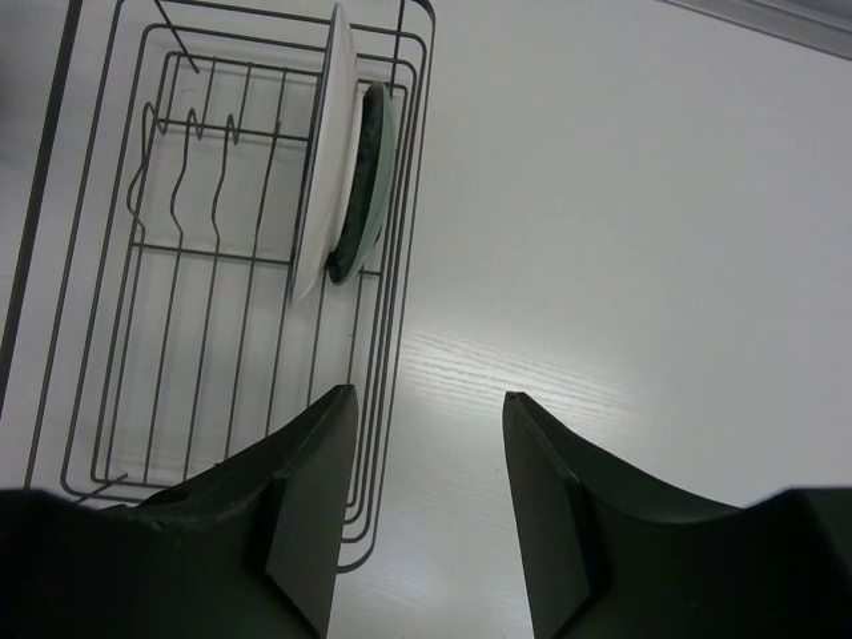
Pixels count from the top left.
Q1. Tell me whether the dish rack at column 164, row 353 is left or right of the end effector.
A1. Should be left.

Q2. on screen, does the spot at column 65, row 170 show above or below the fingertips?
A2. The spot at column 65, row 170 appears above the fingertips in the photo.

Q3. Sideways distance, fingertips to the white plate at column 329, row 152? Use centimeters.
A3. Approximately 5.3 cm to the left.

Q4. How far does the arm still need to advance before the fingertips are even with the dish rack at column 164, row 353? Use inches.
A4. 7.5 in.

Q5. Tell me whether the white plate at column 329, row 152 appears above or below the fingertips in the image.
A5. In the image, the white plate at column 329, row 152 is above the fingertips.

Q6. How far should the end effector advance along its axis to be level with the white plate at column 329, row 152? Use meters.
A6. Roughly 0.178 m.

